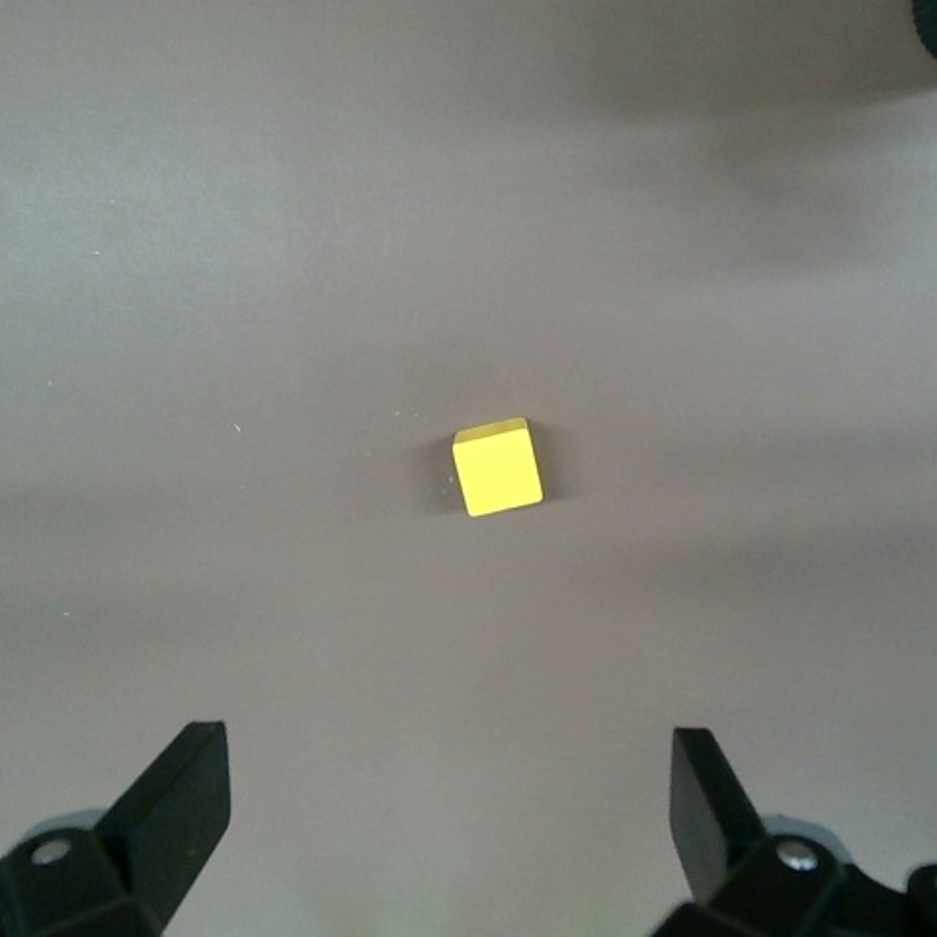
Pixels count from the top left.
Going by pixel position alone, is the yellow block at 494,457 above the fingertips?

yes

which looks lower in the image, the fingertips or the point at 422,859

the point at 422,859

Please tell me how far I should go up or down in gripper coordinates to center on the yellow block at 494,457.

up by 32 mm

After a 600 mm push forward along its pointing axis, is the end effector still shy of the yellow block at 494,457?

no

